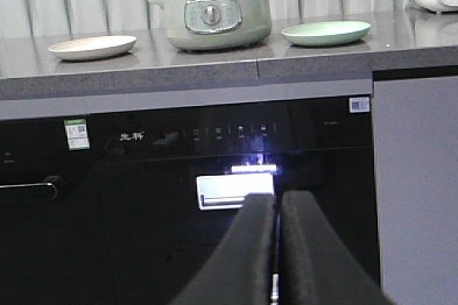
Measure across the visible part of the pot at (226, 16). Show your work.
Actual size ≈ 24.2 cm
Endpoints: (163, 22), (270, 13)
Apparent size = √((270 - 163)² + (22 - 13)²) = 107 px
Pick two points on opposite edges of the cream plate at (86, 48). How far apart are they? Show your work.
Actual size ≈ 17.9 cm
Endpoints: (52, 52), (134, 43)
Apparent size = √((134 - 52)² + (52 - 43)²) = 82 px
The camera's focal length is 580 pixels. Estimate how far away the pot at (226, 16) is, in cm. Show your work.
Distance = focal length · actual size / apparent size = 580 · 24.2 / 107 = 131.2 cm
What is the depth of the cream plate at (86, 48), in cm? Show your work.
Distance = focal length · actual size / apparent size = 580 · 17.9 / 82 = 126.6 cm
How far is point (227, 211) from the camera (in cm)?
125.7
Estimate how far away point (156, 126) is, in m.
1.214
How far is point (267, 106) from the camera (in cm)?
119.2
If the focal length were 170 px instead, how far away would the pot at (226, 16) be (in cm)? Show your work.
Distance = focal length · actual size / apparent size = 170 · 24.2 / 107 = 38.4 cm
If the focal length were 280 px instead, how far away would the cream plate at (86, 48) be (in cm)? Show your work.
Distance = focal length · actual size / apparent size = 280 · 17.9 / 82 = 61.1 cm
